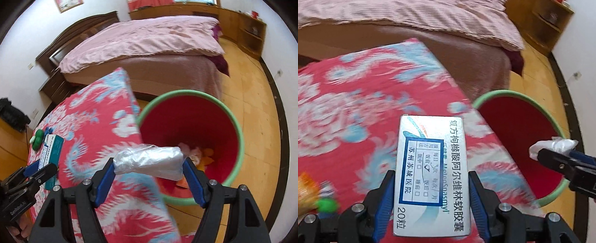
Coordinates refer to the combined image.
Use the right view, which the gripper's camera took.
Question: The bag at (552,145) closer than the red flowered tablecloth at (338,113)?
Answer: yes

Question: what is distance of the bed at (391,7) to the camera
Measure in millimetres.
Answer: roughly 643 mm

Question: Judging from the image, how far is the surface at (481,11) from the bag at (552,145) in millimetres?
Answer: roughly 737 mm

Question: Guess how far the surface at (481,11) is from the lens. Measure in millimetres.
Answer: roughly 674 mm

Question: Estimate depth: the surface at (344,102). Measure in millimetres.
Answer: roughly 232 mm

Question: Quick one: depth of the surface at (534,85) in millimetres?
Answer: roughly 1425 mm

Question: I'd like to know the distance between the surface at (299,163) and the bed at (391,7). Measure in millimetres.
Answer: roughly 764 mm

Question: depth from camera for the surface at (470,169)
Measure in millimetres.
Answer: roughly 214 mm

